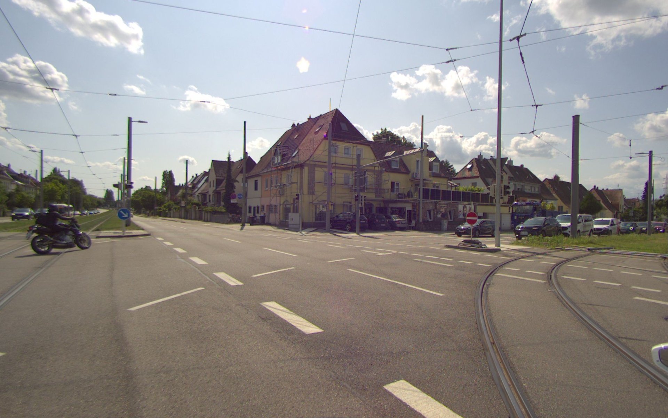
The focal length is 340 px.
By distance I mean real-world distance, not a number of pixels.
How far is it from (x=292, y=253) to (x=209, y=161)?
63.9 metres

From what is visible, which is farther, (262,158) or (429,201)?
(262,158)

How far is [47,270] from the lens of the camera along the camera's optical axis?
7210 millimetres

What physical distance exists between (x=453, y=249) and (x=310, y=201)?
73.1 ft

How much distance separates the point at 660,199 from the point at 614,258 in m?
90.2

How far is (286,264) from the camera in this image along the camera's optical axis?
8734 millimetres

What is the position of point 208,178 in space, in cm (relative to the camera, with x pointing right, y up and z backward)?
(-2602, 646, -6984)

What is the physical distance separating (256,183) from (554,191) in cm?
6133

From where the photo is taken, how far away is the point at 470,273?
832 centimetres

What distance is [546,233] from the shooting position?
2166 cm

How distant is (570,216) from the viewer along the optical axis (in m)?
24.5

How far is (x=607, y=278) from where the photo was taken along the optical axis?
27.2 feet

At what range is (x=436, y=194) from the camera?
36923 millimetres

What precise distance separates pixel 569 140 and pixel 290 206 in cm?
2506

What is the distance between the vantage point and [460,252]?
12927mm

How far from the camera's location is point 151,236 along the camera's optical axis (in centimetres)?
1498

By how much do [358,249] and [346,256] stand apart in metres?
2.08

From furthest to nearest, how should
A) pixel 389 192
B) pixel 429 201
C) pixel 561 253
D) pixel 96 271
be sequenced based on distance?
pixel 389 192 > pixel 429 201 > pixel 561 253 > pixel 96 271

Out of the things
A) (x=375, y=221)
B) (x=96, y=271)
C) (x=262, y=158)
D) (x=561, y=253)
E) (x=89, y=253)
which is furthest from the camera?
(x=262, y=158)

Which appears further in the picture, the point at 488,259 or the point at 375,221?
the point at 375,221

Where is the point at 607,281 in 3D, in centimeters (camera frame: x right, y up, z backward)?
(623, -155, -787)

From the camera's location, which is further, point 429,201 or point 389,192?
point 389,192

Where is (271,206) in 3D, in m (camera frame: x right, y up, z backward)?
(-7.93, 0.59, -41.68)
